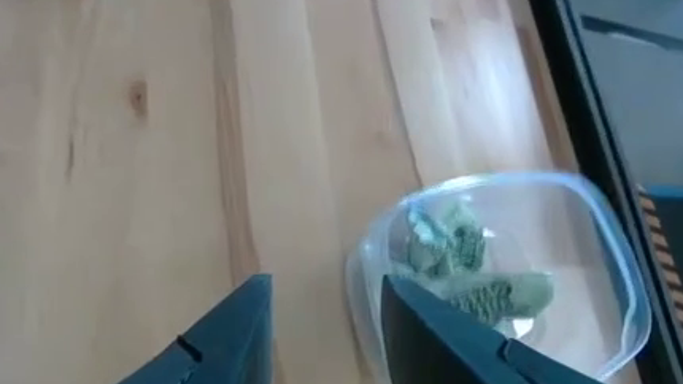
(1) Which is further into the scene, point 142,2 or point 331,10?
A: point 142,2
B: point 331,10
Solution: B: point 331,10
(2) Which is further into the scene, point 456,208 or point 70,337?
A: point 70,337
B: point 456,208
Solution: B: point 456,208
(3) Which is further into the scene, point 478,65 or point 254,270?
A: point 478,65
B: point 254,270
Solution: A: point 478,65
